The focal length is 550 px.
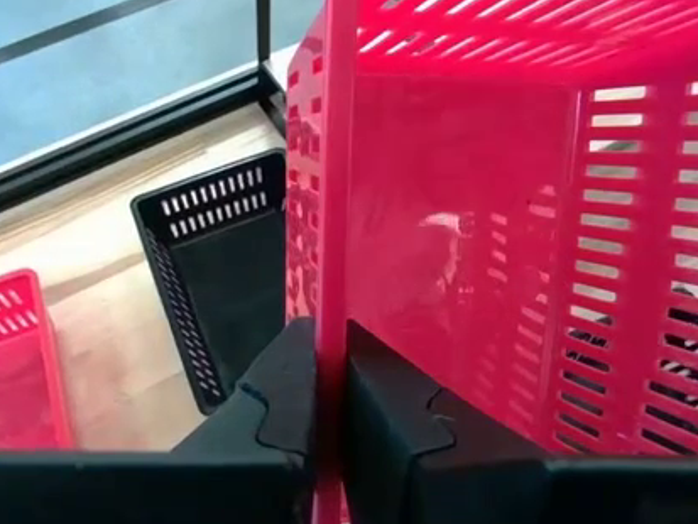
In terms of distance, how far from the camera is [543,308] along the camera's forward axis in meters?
0.21

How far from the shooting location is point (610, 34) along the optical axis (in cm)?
15.9

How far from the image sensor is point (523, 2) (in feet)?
0.44

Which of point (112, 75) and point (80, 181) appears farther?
point (112, 75)

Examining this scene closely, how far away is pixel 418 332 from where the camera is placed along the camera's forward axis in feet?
0.65

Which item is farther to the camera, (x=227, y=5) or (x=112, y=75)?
(x=227, y=5)

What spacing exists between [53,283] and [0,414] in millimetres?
97

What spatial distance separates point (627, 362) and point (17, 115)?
187.3 cm

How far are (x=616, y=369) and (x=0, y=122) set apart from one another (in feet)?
6.18

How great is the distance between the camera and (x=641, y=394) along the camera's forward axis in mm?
187

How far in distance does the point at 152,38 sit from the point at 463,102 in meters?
1.90

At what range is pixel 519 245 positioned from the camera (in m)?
0.20

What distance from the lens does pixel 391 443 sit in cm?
6.7

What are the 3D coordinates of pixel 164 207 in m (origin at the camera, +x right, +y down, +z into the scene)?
(-0.129, -0.038, 0.369)

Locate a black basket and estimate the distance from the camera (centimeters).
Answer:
(220,266), 39.3 centimeters

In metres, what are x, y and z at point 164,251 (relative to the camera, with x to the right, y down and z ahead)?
(-0.132, -0.008, 0.380)

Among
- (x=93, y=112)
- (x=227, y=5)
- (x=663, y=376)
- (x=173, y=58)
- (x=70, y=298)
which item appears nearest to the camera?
(x=663, y=376)

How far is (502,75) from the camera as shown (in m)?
0.19
